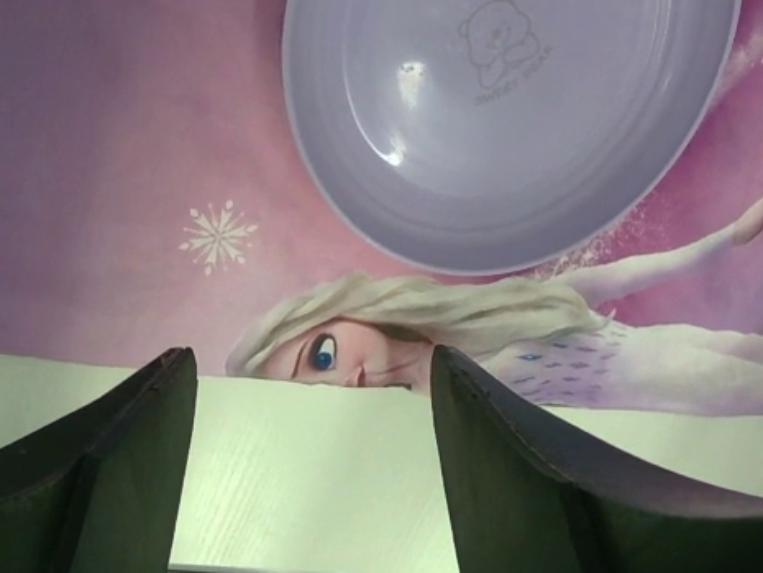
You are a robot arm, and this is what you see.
In this image, how far are the gripper's fingertips from the plate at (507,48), in millimetres?
Answer:
195 mm
